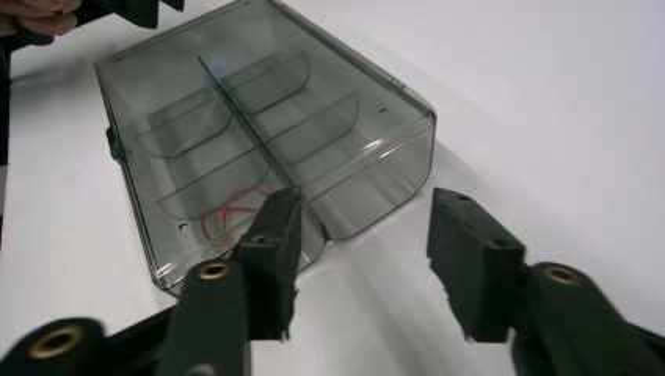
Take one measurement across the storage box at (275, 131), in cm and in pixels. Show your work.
True span ≈ 13.2 cm
Edges: (126, 180), (408, 89)
Span in pixels = √((408 − 126)² + (180 − 89)²) = 296 px
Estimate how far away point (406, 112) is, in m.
0.154
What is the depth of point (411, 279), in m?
0.149
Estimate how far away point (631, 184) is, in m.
0.158
